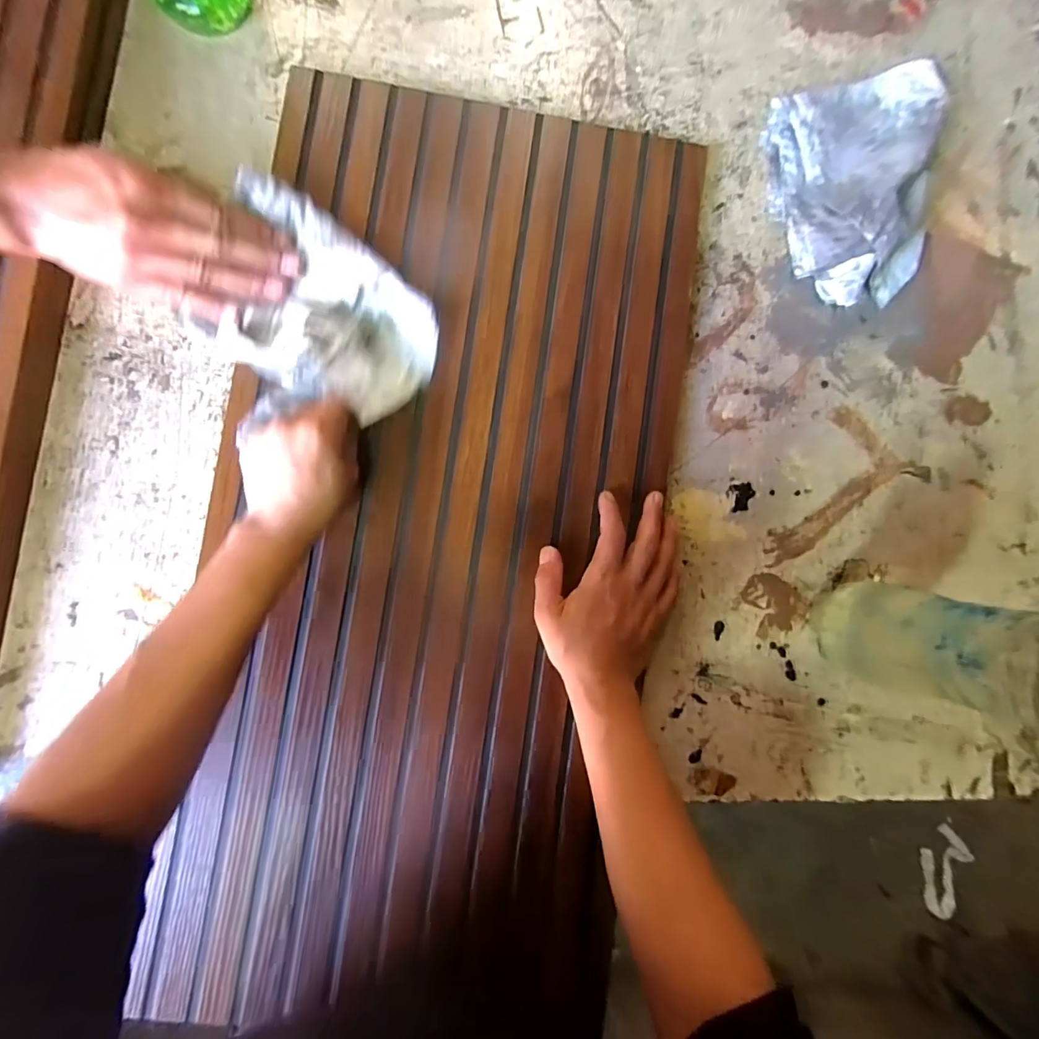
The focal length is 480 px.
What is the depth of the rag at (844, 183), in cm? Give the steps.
Opposite edges: (880, 73), (880, 307)
Actual size ≈ 20.9 cm
Size in pixels = 307 − 73 = 234 px
Depth = focal length × actual size ÷ size in pixels = 480 × 20.9 ÷ 234 = 42.9 cm
